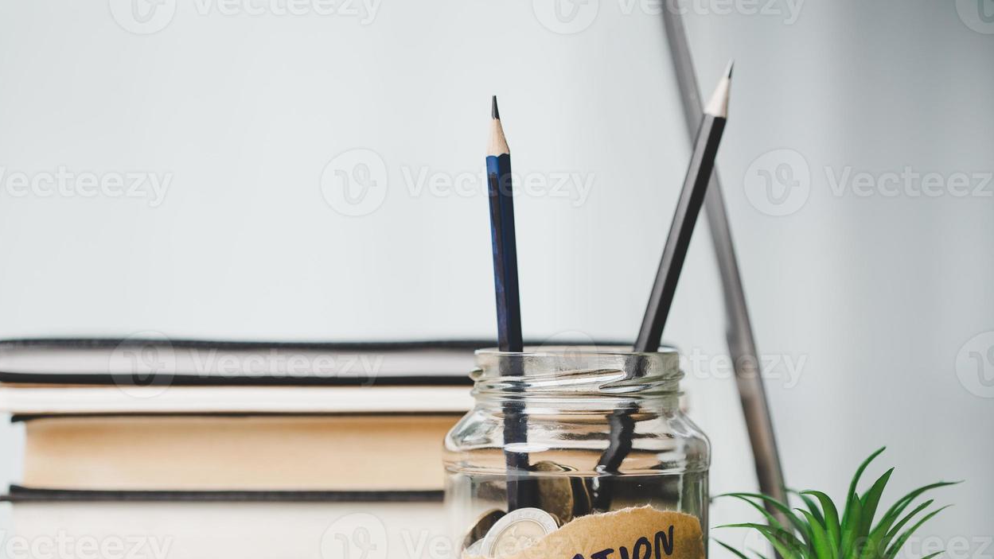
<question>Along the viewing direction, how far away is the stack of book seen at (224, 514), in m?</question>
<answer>0.483m</answer>
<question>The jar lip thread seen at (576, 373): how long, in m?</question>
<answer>0.057m</answer>
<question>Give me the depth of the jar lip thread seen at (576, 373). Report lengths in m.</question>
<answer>0.436m</answer>
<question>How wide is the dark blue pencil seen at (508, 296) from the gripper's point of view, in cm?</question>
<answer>0.6cm</answer>
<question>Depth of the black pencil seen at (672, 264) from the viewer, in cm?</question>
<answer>43.2cm</answer>
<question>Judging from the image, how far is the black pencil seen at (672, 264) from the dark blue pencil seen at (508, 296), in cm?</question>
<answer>4.4cm</answer>
